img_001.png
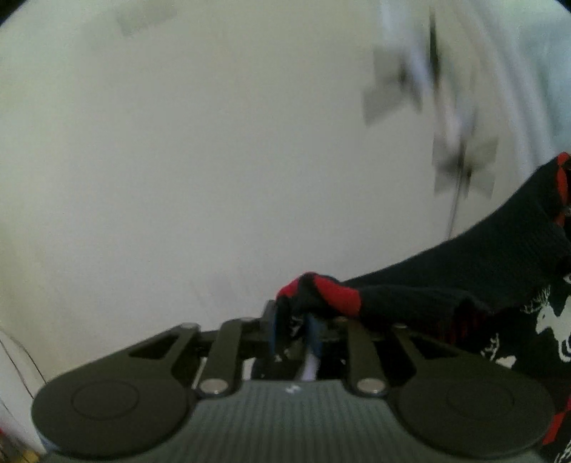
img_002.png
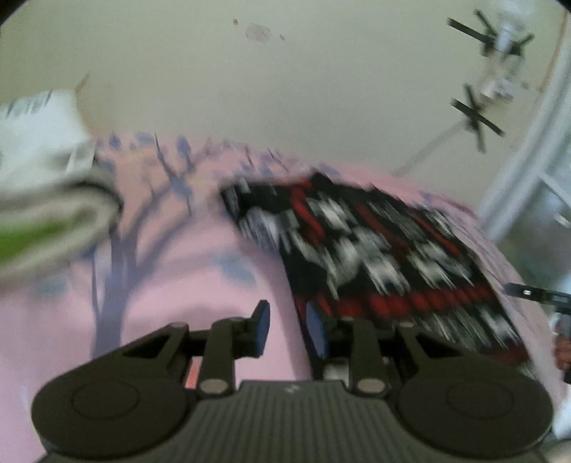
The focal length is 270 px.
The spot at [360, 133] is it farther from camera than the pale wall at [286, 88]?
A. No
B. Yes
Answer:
B. Yes
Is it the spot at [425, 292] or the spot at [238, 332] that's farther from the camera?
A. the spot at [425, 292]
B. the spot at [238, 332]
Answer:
A. the spot at [425, 292]
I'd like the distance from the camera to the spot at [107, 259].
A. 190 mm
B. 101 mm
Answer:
A. 190 mm
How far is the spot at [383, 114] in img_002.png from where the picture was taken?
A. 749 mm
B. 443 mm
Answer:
B. 443 mm
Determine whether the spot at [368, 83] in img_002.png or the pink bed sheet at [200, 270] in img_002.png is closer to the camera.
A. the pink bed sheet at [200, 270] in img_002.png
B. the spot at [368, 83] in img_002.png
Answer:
A. the pink bed sheet at [200, 270] in img_002.png
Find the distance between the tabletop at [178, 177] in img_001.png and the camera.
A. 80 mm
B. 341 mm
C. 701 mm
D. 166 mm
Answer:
B. 341 mm
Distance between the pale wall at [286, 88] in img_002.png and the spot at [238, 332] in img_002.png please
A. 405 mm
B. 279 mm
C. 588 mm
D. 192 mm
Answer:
A. 405 mm
